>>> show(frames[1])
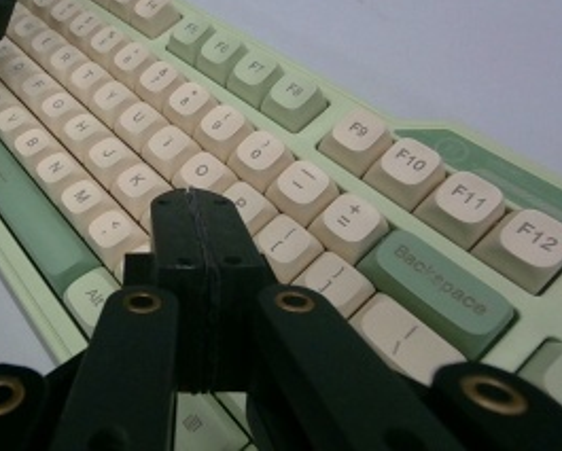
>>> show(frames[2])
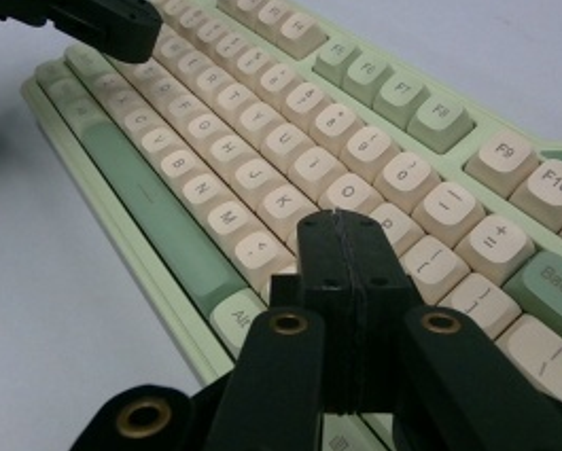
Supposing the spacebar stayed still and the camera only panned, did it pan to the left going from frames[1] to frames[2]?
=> yes
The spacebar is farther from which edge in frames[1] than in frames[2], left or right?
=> right
